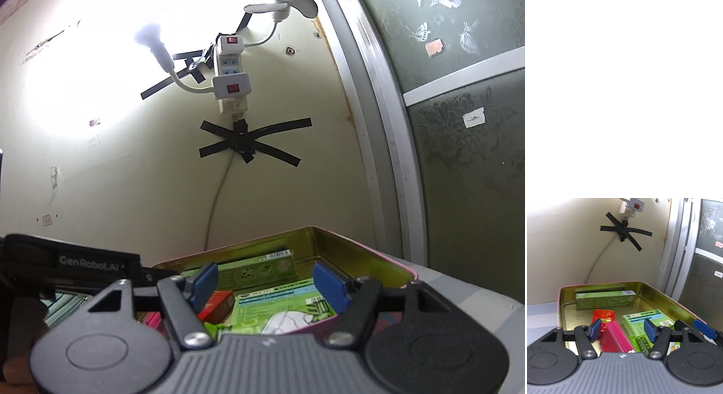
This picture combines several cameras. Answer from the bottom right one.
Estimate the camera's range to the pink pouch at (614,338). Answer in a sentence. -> The pink pouch at (614,338) has a depth from the camera of 6.3 inches.
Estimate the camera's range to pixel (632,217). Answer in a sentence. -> Pixel (632,217) has a depth from the camera of 12.3 inches.
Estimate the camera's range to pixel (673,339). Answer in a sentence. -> Pixel (673,339) has a depth from the camera of 3.5 inches.
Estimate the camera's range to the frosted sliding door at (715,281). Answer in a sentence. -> The frosted sliding door at (715,281) has a depth from the camera of 12.8 inches.
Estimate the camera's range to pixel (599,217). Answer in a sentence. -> Pixel (599,217) has a depth from the camera of 11.2 inches.
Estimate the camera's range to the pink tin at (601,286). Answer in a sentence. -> The pink tin at (601,286) has a depth from the camera of 13.9 inches.
